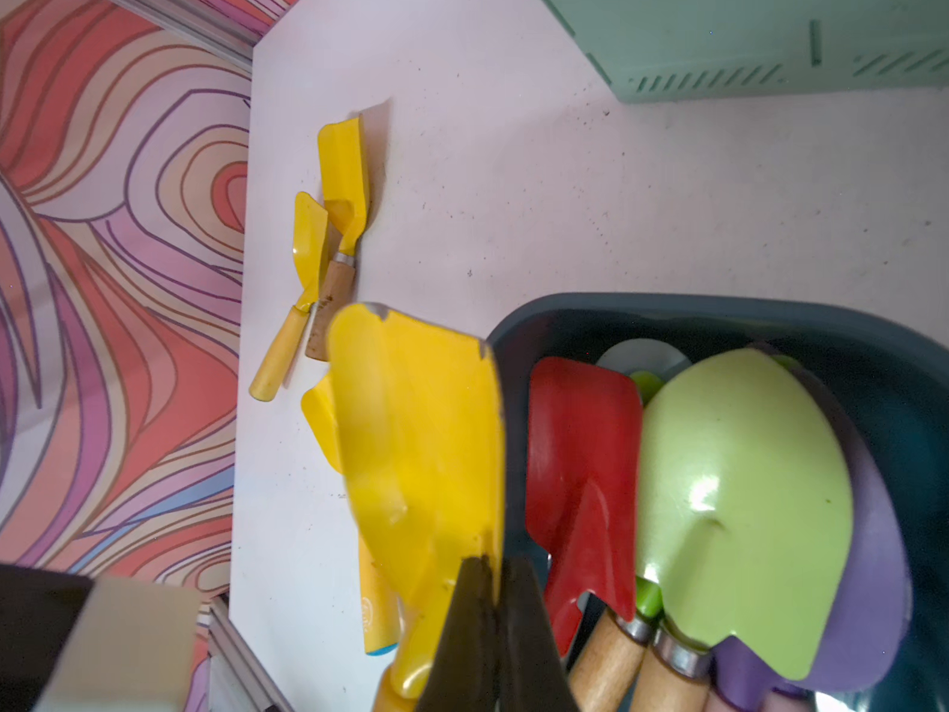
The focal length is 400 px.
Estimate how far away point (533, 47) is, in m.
0.246
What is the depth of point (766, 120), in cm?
16.7
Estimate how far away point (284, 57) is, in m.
0.476
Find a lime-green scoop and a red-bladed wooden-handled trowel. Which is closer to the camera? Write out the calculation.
Lime-green scoop: at (739, 490), depth ≈ 13.7 cm
Red-bladed wooden-handled trowel: at (577, 465), depth ≈ 18.0 cm
Depths: 13.7 < 18.0
Closer: lime-green scoop
